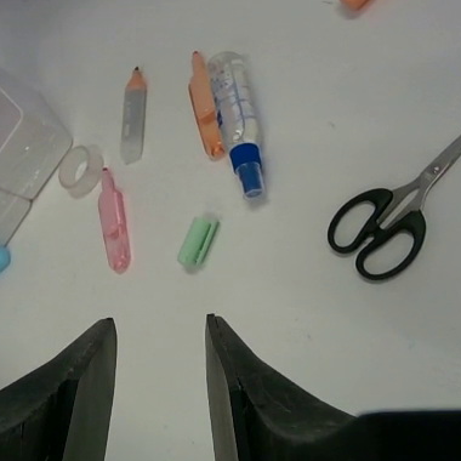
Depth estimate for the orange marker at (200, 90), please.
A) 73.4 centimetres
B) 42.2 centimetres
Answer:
B
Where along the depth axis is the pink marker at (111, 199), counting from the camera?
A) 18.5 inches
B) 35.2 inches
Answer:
A
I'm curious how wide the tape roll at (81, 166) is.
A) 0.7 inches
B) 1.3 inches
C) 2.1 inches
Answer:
C
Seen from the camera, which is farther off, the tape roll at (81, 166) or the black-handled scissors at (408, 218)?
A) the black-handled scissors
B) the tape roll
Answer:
B
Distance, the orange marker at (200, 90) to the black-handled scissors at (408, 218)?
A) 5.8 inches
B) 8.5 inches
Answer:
B
